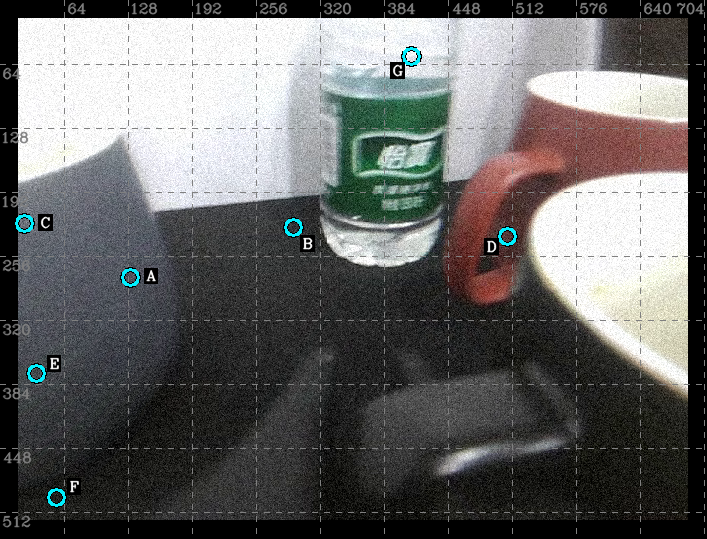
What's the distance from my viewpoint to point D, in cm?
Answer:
20.5
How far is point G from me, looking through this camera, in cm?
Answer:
20.0
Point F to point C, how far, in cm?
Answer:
7.8
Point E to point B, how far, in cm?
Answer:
16.5
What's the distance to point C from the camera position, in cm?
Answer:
10.3
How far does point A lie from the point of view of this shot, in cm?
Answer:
13.5
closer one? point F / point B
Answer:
point F
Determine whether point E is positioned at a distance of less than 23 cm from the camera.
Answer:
Yes.
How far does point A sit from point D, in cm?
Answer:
13.9
